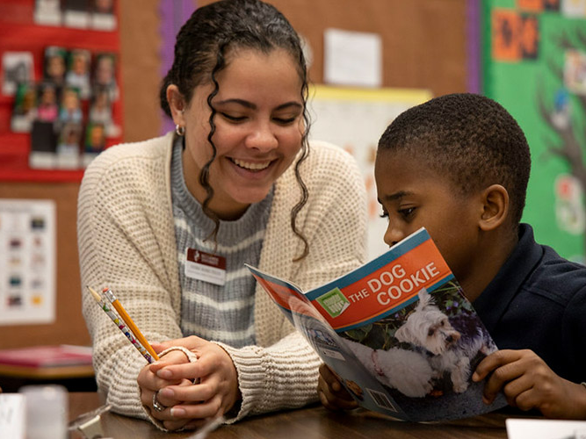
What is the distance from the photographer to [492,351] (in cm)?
84

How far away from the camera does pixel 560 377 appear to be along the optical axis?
0.96 metres

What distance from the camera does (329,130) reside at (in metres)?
2.68

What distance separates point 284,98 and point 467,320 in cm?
57

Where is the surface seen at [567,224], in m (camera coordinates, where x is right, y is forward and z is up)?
(1.11, 3.05, -0.02)

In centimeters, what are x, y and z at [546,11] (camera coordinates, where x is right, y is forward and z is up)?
(101, 300, 83)

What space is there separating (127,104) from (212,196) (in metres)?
1.16

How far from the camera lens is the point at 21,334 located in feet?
7.26

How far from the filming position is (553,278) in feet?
3.26

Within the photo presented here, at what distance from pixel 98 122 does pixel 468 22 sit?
4.82ft

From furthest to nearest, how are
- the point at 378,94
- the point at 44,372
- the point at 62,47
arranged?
1. the point at 378,94
2. the point at 62,47
3. the point at 44,372

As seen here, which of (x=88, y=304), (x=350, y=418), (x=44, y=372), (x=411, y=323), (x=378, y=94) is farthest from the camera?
(x=378, y=94)

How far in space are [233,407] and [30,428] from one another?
0.29m

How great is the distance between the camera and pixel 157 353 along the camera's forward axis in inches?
39.3

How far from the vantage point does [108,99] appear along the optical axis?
235 cm

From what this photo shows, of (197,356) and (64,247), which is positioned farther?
(64,247)

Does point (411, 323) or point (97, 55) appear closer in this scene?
point (411, 323)

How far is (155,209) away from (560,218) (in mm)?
2159

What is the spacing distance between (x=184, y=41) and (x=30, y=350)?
107 cm

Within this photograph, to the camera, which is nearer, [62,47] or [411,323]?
[411,323]

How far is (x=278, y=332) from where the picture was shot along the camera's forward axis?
4.52ft

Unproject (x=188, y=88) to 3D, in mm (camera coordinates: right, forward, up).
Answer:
(-185, 1332, 233)

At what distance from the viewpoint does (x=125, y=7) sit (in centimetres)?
236
